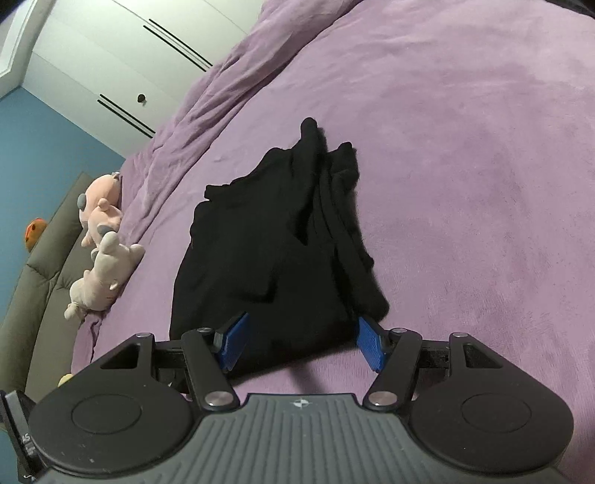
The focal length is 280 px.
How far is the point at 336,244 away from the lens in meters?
0.181

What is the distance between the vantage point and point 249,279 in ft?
0.646

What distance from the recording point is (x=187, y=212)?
581mm

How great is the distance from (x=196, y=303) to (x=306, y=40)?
0.784 meters

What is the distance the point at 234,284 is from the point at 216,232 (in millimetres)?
131

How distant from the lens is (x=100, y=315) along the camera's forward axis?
36.60 inches

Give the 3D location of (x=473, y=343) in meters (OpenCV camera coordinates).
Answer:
(0.057, 0.030, 0.075)

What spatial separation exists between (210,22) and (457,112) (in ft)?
6.951

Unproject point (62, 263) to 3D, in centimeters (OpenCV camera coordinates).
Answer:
(-141.4, 6.4, 119.8)

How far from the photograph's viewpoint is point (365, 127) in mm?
247

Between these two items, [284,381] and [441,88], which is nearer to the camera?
[284,381]

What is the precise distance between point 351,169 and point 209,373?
0.646 feet

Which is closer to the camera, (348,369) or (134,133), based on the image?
(348,369)

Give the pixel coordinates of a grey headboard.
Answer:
(33, 298)

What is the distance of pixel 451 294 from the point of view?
12.0 centimetres

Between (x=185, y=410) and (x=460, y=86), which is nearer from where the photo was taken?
(x=185, y=410)

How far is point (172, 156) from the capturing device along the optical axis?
2.758ft

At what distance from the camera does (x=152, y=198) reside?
0.895m
